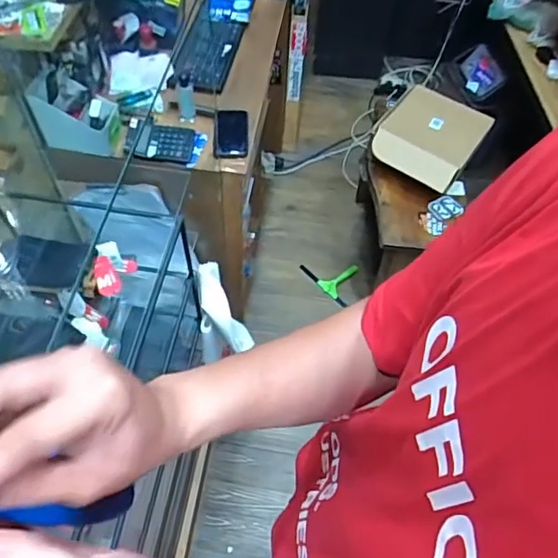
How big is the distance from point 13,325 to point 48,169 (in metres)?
0.412

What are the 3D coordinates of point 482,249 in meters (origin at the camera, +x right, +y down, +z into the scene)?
(0.120, -0.017, 0.308)

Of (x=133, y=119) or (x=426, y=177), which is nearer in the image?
(x=133, y=119)

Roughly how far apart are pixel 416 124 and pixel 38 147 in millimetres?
969

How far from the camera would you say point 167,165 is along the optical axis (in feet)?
3.591

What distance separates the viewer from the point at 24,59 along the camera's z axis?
1016mm

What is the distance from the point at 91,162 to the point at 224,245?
42.4cm

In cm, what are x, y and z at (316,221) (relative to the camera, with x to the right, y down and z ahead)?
(14.2, -21.9, 198.8)

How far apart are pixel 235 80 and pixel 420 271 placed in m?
1.063

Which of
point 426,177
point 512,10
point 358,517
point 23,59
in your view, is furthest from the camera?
point 512,10

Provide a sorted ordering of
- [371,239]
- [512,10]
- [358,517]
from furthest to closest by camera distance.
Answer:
[371,239], [512,10], [358,517]

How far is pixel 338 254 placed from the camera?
194.3 centimetres

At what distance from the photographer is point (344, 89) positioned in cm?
243.4

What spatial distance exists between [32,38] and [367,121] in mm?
1636

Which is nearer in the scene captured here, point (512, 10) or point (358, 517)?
point (358, 517)

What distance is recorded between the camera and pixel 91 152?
110.5cm

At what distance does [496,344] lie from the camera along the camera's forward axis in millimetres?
260

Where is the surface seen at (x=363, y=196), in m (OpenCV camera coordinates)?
(0.332, -0.322, 2.043)

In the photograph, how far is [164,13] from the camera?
1229 mm

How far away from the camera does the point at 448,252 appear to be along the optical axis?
35.1 cm

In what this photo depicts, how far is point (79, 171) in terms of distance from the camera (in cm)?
113.9

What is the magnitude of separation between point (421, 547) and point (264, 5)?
150.4 cm
